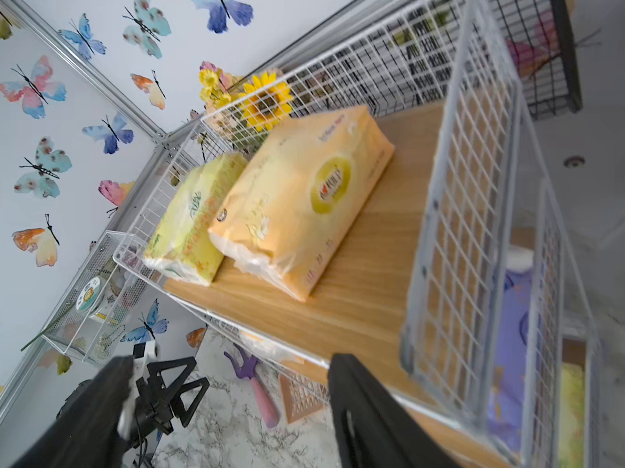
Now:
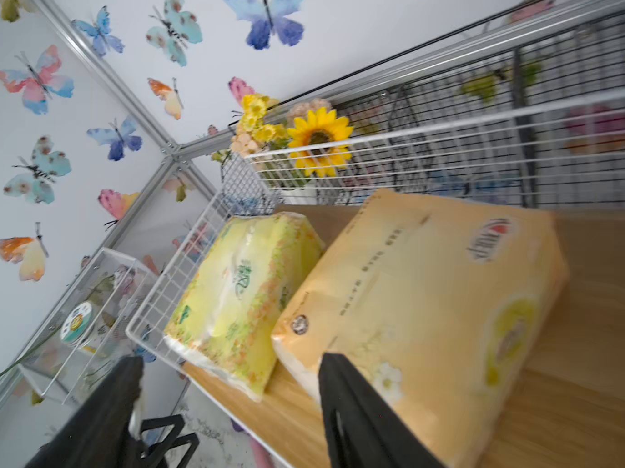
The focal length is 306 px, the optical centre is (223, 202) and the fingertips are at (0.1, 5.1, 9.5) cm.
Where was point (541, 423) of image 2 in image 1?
[364, 239]
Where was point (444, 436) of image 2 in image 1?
[284, 243]
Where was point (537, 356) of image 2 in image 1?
[369, 203]
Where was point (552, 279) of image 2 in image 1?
[373, 148]
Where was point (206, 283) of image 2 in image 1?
[171, 215]
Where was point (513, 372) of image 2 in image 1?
[347, 211]
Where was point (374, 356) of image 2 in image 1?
[258, 216]
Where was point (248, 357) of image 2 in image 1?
[193, 250]
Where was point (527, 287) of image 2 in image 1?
[341, 149]
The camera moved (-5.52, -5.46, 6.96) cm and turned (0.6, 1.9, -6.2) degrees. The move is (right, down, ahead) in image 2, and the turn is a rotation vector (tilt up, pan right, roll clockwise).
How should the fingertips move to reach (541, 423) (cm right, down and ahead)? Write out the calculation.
Same point in image 1: (364, 239)
Lens distortion: small
With the camera's turn undone = (364, 239) rotated by (-0.6, -1.9, 6.2) degrees = (347, 256)
Shift in x = 347 - 541 = -194 px
Pixels from centre = 347 - 223 = 124 px
Depth = (focal length * move right - pixels from centre * move ahead) / shift = (306 * (-5.52) - 124 * 6.96) / (-194) = (-1689.12 - 863.04) / (-194) = -2552.16 / (-194) = 13.2 cm
Right of the camera ~ 13.8 cm
Down from the camera ~ 9.0 cm
Offset = (right, down, depth) - fingertips = (13.8, 9.0, 13.2) - (0.1, 5.1, 9.5) = (13.7, 3.9, 3.7) cm
If I closed now, would that point be between the fingertips? no
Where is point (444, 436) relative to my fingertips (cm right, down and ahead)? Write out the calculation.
Same point in image 1: (284, 243)
Lens distortion: small
With the camera's turn undone = (284, 243) rotated by (-0.6, -1.9, 6.2) degrees = (269, 252)
Shift in y = 252 - 436 = -184 px
Pixels from centre = 252 - 202 = 50 px
Depth = (focal length * move down - pixels from centre * move ahead) / shift = (306 * (-5.46) - 50 * 6.96) / (-184) = (-1670.76 - 348) / (-184) = -2018.76 / (-184) = 11.0 cm
Right of the camera ~ 8.0 cm
Down from the camera ~ 7.9 cm
Offset = (right, down, depth) - fingertips = (8.0, 7.9, 11.0) - (0.1, 5.1, 9.5) = (7.9, 2.8, 1.5) cm
If I closed now, would that point be between the fingertips? no
